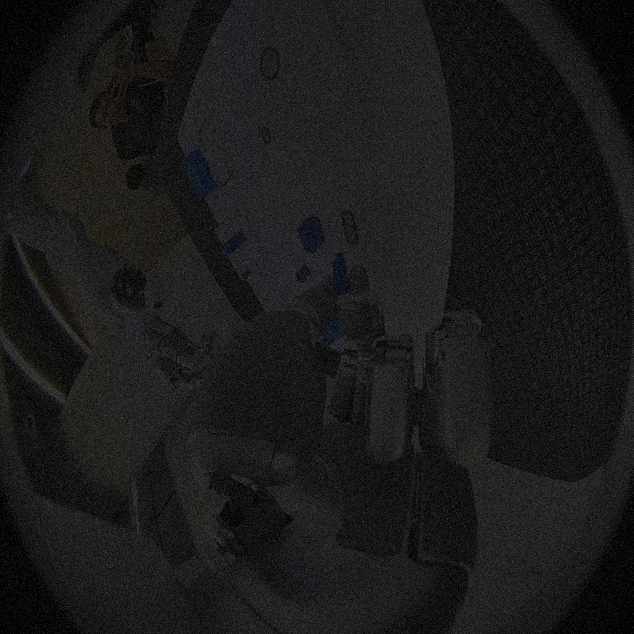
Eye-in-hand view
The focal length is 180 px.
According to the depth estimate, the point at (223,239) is 292mm from the camera.
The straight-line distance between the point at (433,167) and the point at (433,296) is 81mm.
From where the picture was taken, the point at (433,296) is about 128mm away.
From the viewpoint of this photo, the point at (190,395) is 1153mm away.
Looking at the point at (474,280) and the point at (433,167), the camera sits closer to the point at (433,167).
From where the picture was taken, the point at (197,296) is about 1305mm away.
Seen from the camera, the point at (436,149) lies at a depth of 70mm.
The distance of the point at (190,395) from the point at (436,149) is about 1632mm.
